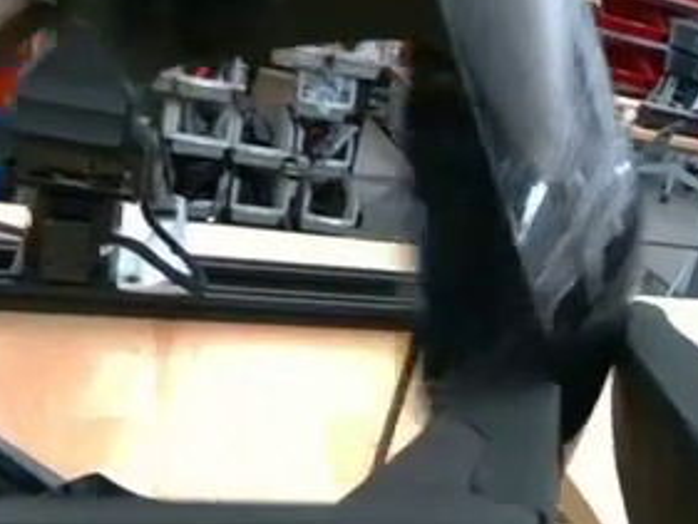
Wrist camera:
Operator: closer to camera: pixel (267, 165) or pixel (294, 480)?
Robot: Pixel (294, 480) is closer to the camera.
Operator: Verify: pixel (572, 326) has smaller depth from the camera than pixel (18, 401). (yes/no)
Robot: Yes
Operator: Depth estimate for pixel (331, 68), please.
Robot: Pixel (331, 68) sits about 86.8 in away.
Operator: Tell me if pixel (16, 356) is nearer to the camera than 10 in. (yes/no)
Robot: No
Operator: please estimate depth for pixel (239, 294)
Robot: Its depth is about 24.8 in.
